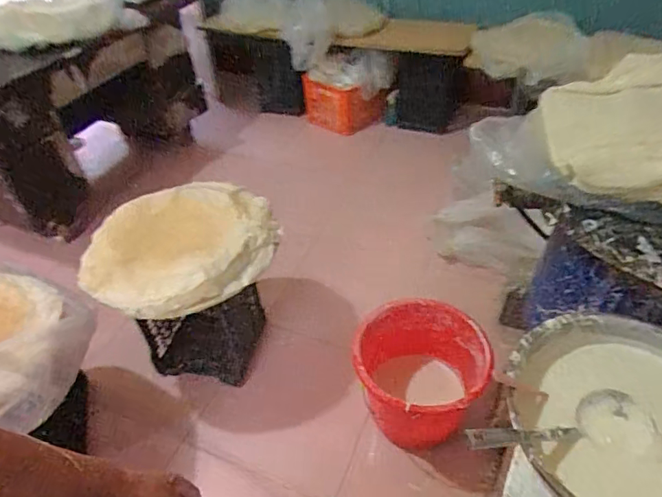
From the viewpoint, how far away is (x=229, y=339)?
165.0 centimetres

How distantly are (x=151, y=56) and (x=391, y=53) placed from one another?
126.7cm

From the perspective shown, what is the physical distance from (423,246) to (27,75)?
1801 mm

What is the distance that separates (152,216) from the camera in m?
1.465

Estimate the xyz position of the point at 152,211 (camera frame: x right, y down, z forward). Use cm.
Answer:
(-55.1, -11.3, 147.7)

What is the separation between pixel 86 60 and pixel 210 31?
2.312 feet

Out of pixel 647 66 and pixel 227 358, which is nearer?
pixel 647 66

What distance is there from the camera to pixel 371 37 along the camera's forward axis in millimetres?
2456

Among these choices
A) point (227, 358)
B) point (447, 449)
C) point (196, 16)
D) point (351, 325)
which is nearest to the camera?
point (447, 449)

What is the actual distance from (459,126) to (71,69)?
6.143 ft

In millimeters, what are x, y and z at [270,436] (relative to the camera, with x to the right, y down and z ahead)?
(-191, 598, 1522)

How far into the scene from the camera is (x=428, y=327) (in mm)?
1420

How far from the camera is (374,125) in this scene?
287.2cm

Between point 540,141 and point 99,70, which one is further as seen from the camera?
point 99,70

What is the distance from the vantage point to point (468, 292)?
6.341ft

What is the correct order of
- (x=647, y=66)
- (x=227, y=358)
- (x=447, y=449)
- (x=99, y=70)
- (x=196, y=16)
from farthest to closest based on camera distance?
(x=196, y=16) → (x=99, y=70) → (x=227, y=358) → (x=447, y=449) → (x=647, y=66)

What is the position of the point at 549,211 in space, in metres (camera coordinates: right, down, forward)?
(0.466, -0.080, 1.023)

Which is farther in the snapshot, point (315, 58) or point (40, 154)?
point (315, 58)

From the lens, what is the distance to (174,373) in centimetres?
163.5

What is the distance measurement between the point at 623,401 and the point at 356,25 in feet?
6.902

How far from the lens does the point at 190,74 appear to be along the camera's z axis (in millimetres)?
2702

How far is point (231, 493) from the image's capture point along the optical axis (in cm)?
141.9

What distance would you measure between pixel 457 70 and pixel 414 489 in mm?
1892
